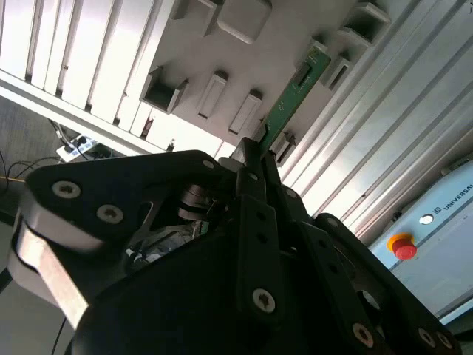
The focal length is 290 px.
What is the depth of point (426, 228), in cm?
39.9
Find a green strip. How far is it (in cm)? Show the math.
Position in the image: (312, 68)
Endpoints: (259, 146), (322, 52)
Span in pixels = √((322 − 259)² + (146 − 52)²) = 113 px
Actual span ≈ 5.9 cm
Distance from the camera = focal length × actual span ÷ span in pixels = 290 × 5.9 ÷ 113 = 15.1 cm
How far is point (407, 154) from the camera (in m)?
0.39
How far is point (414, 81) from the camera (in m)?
0.34
